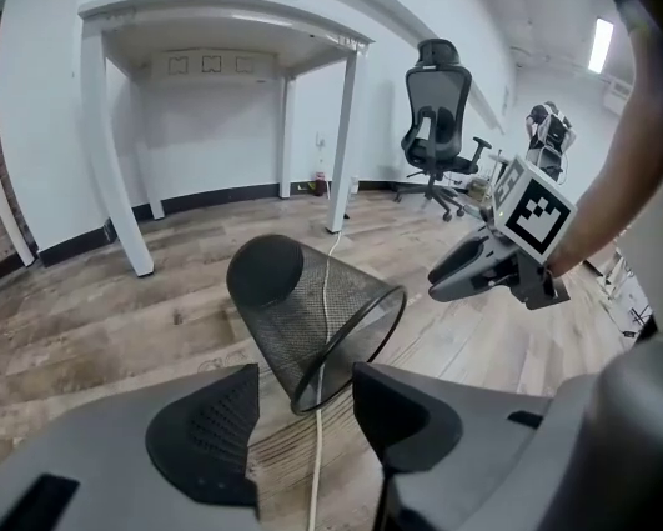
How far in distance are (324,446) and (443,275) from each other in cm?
32.7

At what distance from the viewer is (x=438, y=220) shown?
129.2 centimetres

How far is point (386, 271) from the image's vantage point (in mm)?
653

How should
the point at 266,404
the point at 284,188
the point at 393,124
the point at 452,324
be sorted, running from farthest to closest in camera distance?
1. the point at 393,124
2. the point at 284,188
3. the point at 452,324
4. the point at 266,404

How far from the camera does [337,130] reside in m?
1.125

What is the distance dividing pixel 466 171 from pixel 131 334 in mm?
1928

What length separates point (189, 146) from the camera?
0.686m

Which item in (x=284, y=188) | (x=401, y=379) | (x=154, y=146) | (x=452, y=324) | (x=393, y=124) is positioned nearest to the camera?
(x=401, y=379)

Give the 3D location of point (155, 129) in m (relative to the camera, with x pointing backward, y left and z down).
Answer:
(-0.534, 0.779, -0.655)

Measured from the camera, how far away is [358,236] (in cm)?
84.1

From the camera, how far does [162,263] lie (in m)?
0.487

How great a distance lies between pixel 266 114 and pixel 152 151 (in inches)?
24.20

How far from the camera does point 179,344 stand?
30.5 centimetres

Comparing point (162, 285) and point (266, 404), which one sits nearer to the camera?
point (266, 404)

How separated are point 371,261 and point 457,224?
3.538 feet

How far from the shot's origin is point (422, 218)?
1251mm

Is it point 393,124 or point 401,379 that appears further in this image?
point 393,124

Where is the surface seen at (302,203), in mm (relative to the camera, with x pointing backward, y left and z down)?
(-1110, 169, -383)

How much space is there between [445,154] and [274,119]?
1.096 metres

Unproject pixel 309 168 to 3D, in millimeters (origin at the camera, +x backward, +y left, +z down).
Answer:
(-1169, 135, -647)

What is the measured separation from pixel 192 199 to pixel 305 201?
2.143 ft

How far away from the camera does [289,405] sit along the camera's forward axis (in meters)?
0.273

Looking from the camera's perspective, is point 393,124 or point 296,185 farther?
point 393,124
